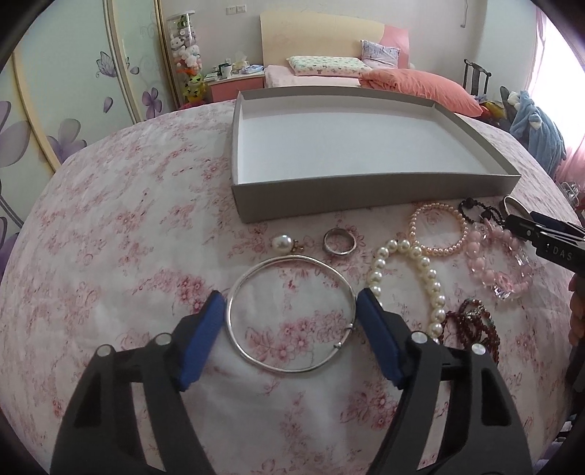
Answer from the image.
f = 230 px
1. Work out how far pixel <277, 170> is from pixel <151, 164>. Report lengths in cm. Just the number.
15.1
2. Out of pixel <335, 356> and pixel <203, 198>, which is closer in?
pixel <335, 356>
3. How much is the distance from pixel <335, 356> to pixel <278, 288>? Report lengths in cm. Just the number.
5.0
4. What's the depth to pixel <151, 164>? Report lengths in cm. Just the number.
21.0
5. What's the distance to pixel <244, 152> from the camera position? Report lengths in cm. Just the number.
20.7
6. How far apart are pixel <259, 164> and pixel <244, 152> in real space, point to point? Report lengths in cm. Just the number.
2.9
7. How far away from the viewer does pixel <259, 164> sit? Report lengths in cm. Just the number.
19.4
